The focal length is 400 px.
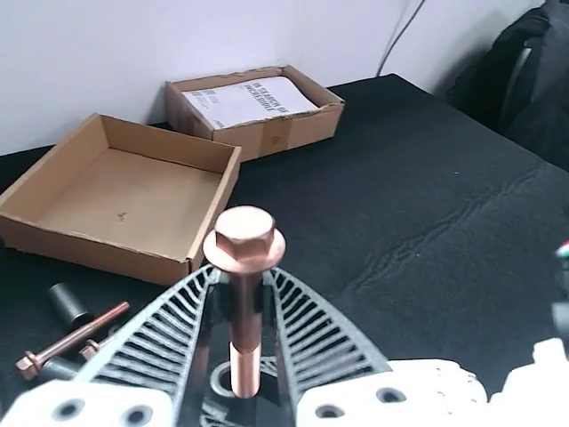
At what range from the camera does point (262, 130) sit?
0.482m

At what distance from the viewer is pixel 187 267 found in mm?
315

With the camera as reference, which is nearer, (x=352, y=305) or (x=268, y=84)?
(x=352, y=305)

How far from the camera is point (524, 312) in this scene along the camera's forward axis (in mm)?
400

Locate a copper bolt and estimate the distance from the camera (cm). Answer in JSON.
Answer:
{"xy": [242, 307], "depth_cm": 12.3}

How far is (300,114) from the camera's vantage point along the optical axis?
0.507 metres

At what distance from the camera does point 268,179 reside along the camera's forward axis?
47.3 centimetres

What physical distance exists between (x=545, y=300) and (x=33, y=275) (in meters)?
0.482

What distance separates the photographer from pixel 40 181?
0.357 m

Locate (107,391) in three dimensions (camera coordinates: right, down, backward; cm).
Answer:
(-3.1, 3.3, -7.4)

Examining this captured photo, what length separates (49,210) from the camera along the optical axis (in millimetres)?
361

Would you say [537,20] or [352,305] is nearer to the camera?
[352,305]

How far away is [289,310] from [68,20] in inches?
16.13

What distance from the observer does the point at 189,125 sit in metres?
0.477

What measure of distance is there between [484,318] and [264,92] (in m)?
0.380

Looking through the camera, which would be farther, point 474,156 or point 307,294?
point 474,156

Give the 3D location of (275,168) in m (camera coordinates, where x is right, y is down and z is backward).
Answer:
(-0.001, -0.049, -0.493)

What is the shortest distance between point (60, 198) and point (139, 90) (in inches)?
6.86
